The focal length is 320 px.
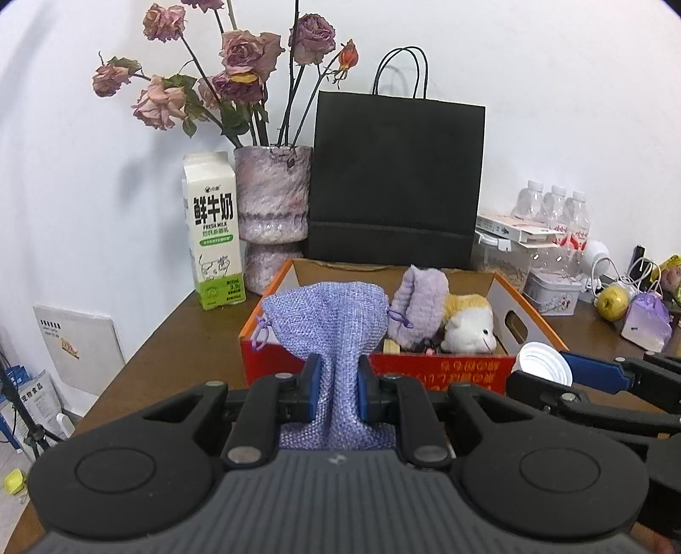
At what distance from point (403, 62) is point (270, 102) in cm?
25.2

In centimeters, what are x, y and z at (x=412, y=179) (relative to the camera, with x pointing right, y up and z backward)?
(10.9, 15.4, -44.0)

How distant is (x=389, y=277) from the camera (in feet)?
1.56

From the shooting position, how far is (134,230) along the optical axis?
1.967ft

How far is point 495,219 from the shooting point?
1.600ft

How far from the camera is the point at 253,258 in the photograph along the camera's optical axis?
502mm

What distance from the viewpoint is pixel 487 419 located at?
7.0 cm

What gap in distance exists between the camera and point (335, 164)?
1.451 feet

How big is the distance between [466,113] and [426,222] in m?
0.18

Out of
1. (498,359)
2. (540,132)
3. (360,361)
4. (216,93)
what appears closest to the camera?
(360,361)

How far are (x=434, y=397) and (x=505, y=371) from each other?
0.22m

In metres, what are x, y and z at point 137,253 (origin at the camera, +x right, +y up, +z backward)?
(-0.458, 0.071, -0.620)

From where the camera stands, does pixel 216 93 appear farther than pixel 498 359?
Yes

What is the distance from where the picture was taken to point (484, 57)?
1.440 feet

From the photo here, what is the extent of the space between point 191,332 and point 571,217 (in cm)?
72.2

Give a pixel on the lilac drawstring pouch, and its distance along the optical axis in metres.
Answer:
(330,324), 0.175 metres

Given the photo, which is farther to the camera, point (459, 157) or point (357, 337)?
point (459, 157)

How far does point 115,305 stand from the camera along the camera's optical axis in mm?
677
